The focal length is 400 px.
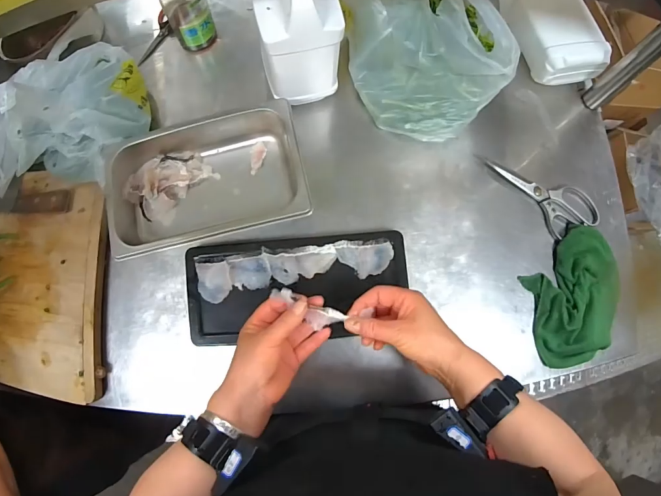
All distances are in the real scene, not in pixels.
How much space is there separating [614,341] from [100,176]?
2.611 ft

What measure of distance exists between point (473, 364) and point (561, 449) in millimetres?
128

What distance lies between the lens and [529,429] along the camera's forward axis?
0.314m

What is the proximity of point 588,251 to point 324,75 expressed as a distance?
46.1cm

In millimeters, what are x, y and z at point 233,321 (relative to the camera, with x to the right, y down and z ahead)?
(-121, 92, 485)

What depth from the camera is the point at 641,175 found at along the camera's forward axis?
0.908 meters

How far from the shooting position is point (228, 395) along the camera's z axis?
370 millimetres

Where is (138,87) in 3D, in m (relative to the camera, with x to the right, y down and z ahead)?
(-0.280, -0.227, 0.498)

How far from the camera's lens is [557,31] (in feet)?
1.580

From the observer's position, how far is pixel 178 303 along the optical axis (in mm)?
506

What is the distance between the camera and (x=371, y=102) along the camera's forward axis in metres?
0.538

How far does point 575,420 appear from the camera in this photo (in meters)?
1.222

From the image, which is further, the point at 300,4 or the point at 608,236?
the point at 608,236

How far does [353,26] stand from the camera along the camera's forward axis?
48.9cm

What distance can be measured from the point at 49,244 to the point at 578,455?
27.64 inches

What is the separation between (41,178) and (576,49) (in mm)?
842

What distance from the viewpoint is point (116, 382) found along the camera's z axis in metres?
0.487

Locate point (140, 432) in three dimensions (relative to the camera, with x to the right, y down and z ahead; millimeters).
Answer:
(-317, 308, 564)

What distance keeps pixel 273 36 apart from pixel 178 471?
450mm
